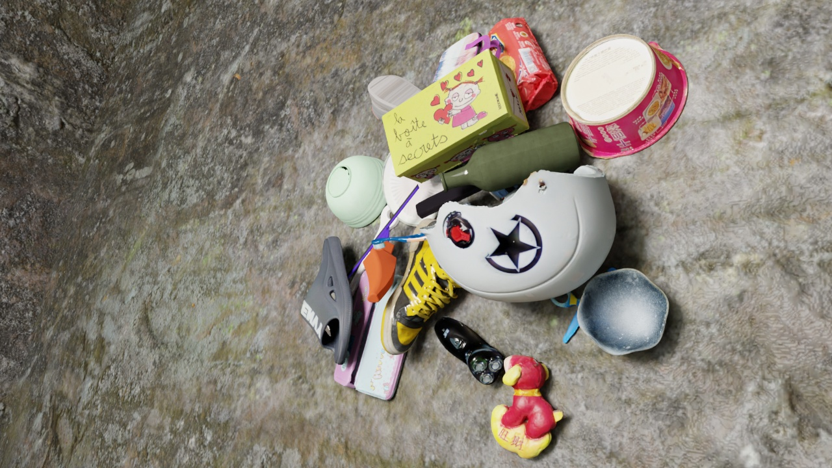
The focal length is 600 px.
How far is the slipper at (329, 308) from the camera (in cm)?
108.5
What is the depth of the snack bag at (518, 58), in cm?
99.8
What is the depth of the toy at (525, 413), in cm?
82.0
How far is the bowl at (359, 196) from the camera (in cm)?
118.9
